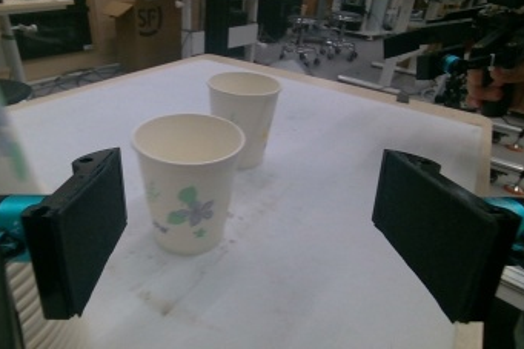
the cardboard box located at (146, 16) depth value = 8 ft
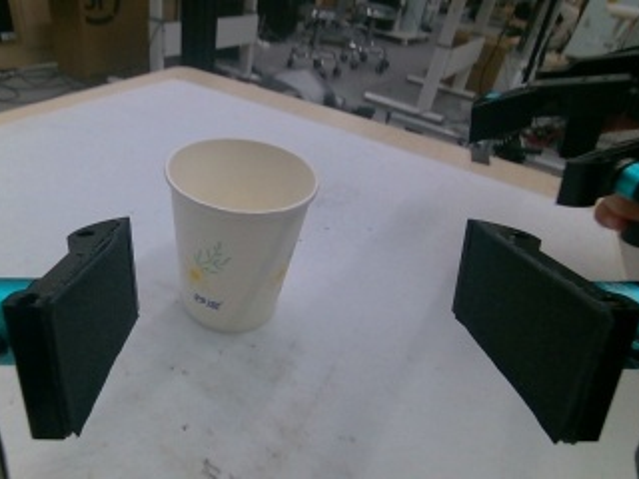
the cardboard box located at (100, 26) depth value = 7 ft
